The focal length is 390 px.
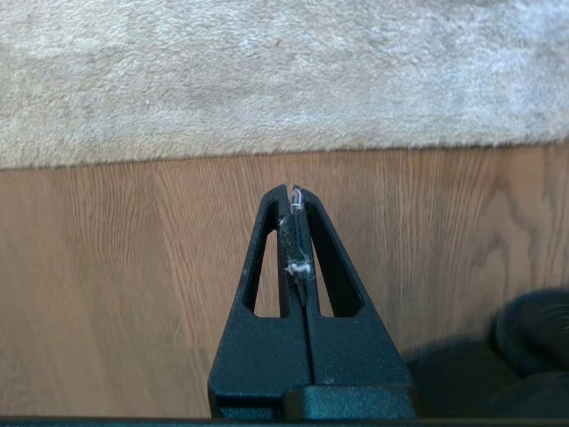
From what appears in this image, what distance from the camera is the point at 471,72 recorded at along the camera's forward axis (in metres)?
0.39

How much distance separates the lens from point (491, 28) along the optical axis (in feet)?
1.25

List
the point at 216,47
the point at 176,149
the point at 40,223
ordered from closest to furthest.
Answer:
the point at 216,47 < the point at 176,149 < the point at 40,223

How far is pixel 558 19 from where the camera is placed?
37.7 centimetres

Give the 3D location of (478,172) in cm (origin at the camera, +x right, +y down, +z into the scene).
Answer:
(22.0, -4.7, 45.4)

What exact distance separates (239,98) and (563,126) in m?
0.33

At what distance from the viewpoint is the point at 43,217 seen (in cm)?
46.8

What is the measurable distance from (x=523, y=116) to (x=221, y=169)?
31.7 centimetres

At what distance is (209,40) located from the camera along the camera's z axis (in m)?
0.38

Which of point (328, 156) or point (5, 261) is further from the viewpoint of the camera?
point (5, 261)

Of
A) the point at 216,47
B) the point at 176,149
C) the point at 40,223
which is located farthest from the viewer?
the point at 40,223

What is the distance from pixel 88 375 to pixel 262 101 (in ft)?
1.62

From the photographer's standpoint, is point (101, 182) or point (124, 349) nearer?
point (101, 182)

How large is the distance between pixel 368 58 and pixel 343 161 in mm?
111

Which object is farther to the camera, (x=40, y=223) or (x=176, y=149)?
(x=40, y=223)

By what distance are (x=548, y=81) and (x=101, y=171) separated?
48.2 cm

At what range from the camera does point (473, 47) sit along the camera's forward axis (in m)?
0.39

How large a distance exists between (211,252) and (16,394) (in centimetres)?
43.7

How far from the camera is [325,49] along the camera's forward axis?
388 millimetres

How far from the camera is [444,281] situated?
1.678 ft

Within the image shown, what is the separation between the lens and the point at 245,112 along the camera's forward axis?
0.41 meters

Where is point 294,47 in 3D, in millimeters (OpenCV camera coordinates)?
(9, -165, 386)

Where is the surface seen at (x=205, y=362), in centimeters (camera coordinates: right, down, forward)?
(-11.8, 22.3, 56.1)
